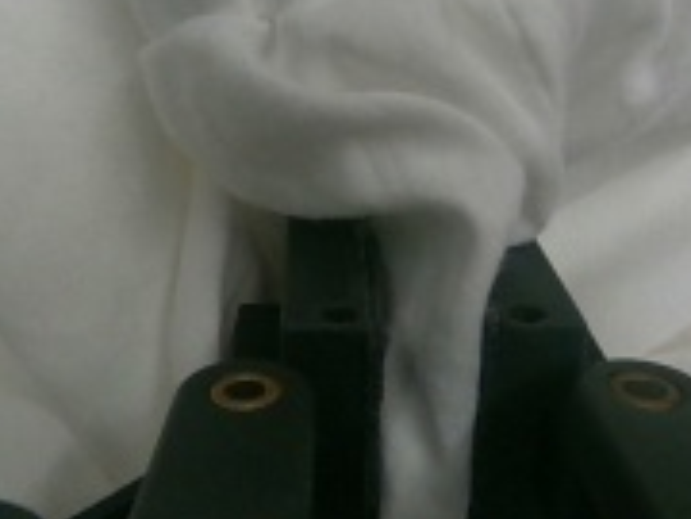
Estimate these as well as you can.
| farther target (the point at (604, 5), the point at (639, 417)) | point at (604, 5) |
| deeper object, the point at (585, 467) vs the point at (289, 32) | point at (289, 32) |
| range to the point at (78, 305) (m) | 0.106 |
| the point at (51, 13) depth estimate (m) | 0.113 |
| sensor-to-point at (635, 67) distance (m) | 0.114 |
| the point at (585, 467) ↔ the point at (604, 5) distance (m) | 0.069 |
